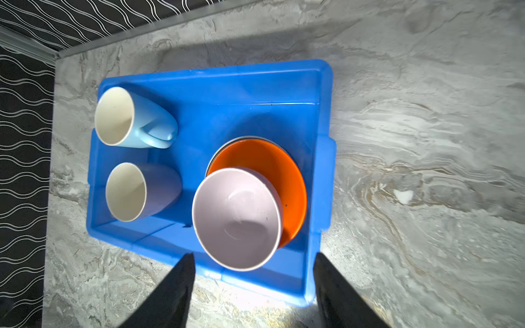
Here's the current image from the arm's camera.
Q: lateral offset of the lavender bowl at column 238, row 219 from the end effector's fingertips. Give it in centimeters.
left 1.9

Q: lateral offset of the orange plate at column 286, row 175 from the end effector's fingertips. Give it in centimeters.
right 4.8

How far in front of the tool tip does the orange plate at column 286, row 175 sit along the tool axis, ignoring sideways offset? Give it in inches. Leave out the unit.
6.0

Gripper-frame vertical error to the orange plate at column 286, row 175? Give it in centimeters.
down 4.5

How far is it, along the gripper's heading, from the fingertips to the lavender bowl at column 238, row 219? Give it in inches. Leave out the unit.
5.6

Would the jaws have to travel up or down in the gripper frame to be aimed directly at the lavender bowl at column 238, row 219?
down

